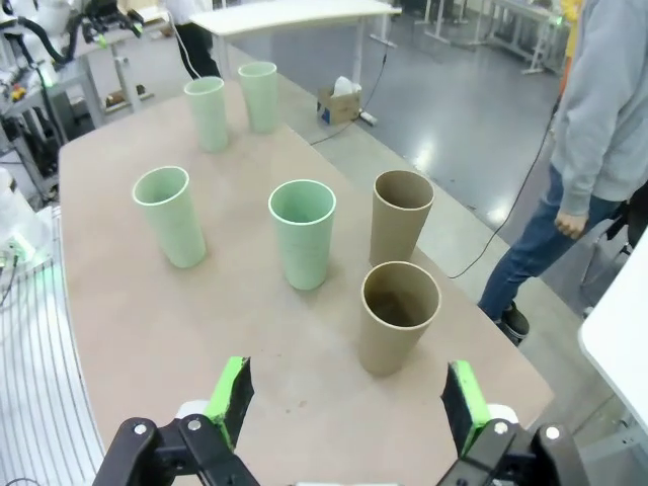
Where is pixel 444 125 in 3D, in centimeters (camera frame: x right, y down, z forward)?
(90.0, -89.7, 238.8)

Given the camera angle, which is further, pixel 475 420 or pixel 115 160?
pixel 115 160

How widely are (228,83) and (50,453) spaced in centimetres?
116.7

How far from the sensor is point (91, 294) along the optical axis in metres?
0.627

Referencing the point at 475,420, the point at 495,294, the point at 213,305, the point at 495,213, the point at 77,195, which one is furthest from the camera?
the point at 495,213

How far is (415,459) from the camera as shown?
0.384 metres

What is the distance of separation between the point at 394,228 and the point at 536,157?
209.1 centimetres

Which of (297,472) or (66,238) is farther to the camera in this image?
(66,238)

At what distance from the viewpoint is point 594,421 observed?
1.058 m

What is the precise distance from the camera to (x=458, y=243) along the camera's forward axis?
1705 millimetres

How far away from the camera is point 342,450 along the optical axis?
0.407 metres

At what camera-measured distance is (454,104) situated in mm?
2567

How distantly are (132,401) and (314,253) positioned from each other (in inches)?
14.01

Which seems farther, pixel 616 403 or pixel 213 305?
pixel 616 403

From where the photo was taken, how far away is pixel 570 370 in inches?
47.86

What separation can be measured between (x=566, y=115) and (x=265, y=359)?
795 mm

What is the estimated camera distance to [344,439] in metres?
0.414

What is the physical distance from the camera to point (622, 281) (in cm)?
52.1

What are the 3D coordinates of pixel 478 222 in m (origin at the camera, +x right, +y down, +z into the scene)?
(0.829, -0.157, 1.772)

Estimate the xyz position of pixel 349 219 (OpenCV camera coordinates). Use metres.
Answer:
(0.058, -0.059, 0.644)

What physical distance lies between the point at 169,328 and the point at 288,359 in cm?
20.9

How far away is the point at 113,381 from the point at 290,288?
12.80 inches

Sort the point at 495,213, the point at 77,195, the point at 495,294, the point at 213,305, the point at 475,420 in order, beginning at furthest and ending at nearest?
the point at 495,213 > the point at 495,294 > the point at 77,195 > the point at 213,305 > the point at 475,420
